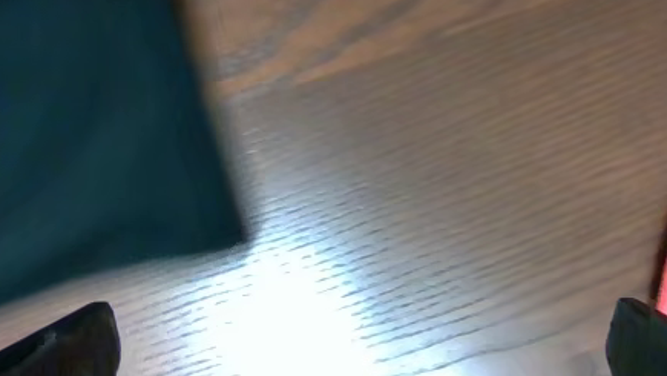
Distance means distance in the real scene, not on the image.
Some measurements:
- Distance from pixel x=83, y=277 to pixel x=322, y=195?
- 5.1 inches
- I need to know: is pixel x=661, y=327 nearer the camera than pixel x=566, y=304 is? Return a boolean.
- True
- So how far is pixel x=653, y=6 from pixel x=661, y=327?
- 7.8 inches
